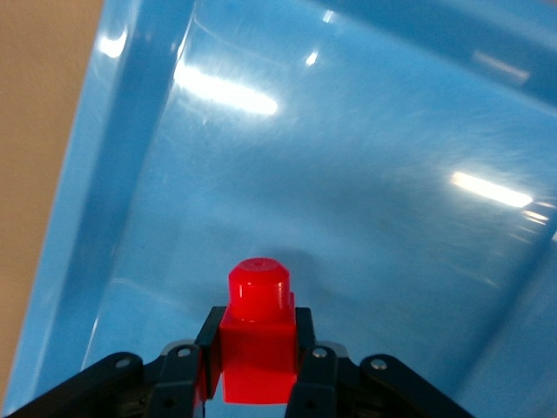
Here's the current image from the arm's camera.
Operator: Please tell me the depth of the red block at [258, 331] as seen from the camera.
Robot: ~13.6cm
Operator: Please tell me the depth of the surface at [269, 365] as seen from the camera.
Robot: ~13.7cm
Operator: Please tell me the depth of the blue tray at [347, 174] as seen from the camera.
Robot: ~17.5cm
